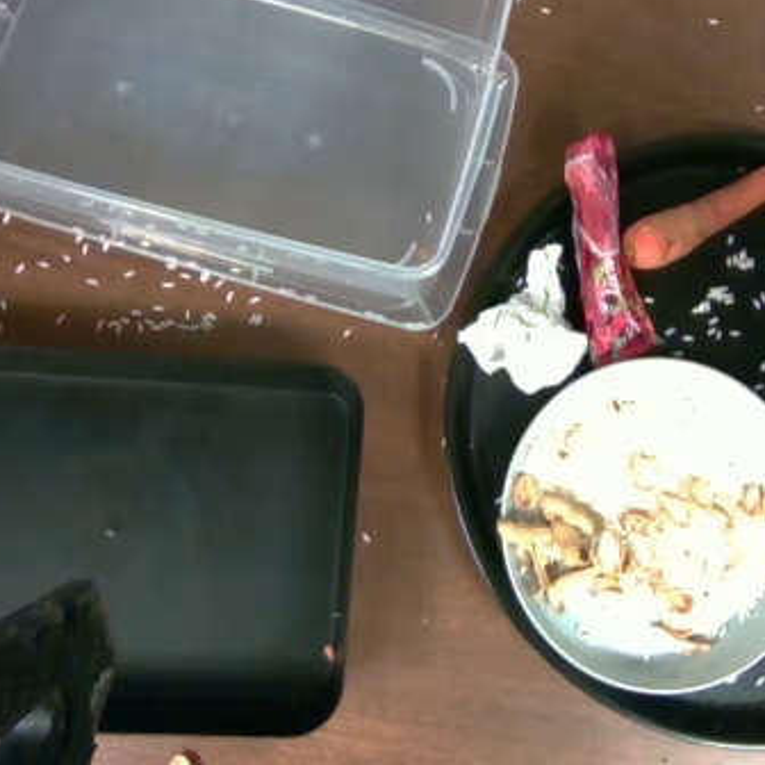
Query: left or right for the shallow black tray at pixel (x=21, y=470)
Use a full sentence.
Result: In this image, the shallow black tray at pixel (x=21, y=470) sits on the gripper's left.
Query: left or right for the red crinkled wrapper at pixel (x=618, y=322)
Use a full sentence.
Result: In this image, the red crinkled wrapper at pixel (x=618, y=322) sits on the gripper's right.
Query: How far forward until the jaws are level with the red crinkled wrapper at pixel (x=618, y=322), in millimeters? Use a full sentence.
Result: To be level with the red crinkled wrapper at pixel (x=618, y=322), the gripper must still advance 330 mm.
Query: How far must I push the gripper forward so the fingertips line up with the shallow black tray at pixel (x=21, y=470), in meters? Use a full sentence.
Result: Looking down the gripper's axis, the fingertips are behind the shallow black tray at pixel (x=21, y=470) by 0.264 m.
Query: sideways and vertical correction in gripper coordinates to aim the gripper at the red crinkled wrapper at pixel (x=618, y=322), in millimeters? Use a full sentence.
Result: Aligning the claw with the red crinkled wrapper at pixel (x=618, y=322) in the end effector's frame takes 84 mm right and 102 mm down.
